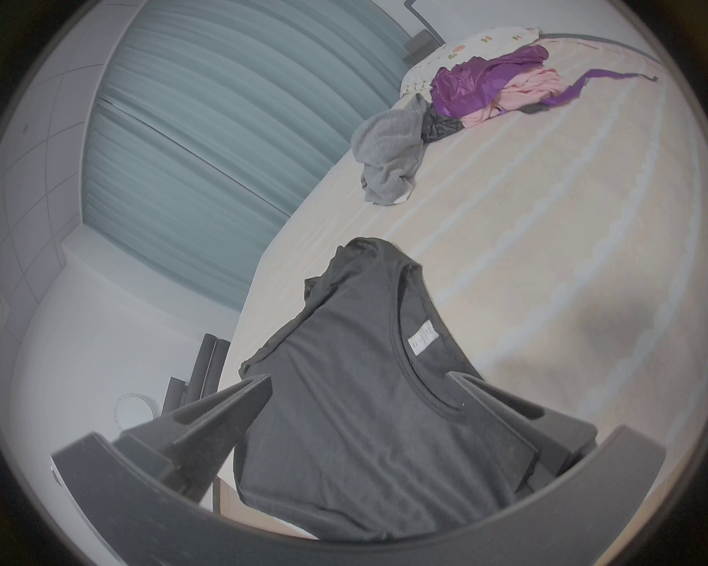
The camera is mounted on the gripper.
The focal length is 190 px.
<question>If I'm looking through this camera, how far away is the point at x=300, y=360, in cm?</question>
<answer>32.5 centimeters.</answer>
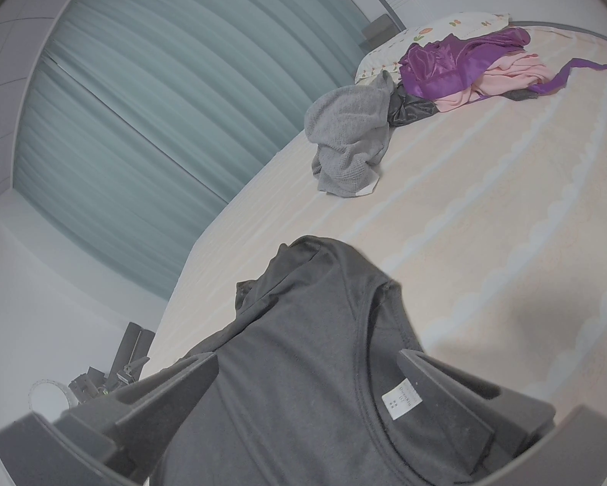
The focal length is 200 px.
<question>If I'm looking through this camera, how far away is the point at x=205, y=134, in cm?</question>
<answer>122.7 centimeters.</answer>
